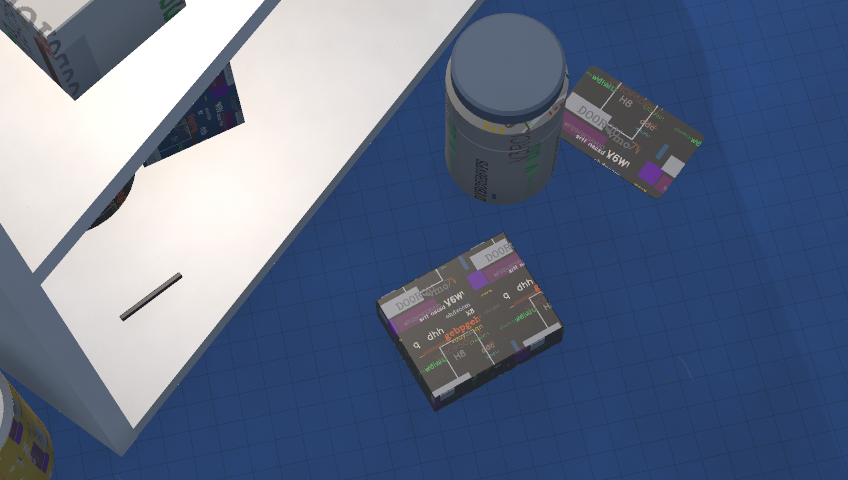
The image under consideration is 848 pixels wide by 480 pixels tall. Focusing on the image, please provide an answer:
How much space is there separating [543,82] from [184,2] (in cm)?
23.4

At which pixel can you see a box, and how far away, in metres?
(469, 321), 0.995 metres

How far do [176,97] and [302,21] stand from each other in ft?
1.047

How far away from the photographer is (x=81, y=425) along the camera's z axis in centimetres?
99.3

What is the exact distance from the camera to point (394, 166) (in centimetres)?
106.3

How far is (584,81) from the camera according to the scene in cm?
108.2

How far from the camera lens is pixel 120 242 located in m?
1.029

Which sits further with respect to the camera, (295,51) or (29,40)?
(295,51)

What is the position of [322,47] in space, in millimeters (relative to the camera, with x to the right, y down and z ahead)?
(-64, -121, 1076)

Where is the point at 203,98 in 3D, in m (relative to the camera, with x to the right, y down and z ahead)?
(-0.130, -0.083, 1.004)

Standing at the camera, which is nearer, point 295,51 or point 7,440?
point 7,440

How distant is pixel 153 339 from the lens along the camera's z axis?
100.7cm

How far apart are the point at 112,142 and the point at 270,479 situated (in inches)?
11.57

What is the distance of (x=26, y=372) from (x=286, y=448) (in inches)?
6.20

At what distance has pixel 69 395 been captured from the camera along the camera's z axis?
90.1cm

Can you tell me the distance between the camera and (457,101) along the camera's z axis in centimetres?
95.5

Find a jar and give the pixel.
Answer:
(504,108)

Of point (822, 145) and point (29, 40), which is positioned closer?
point (29, 40)

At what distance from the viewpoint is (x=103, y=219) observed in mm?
1025
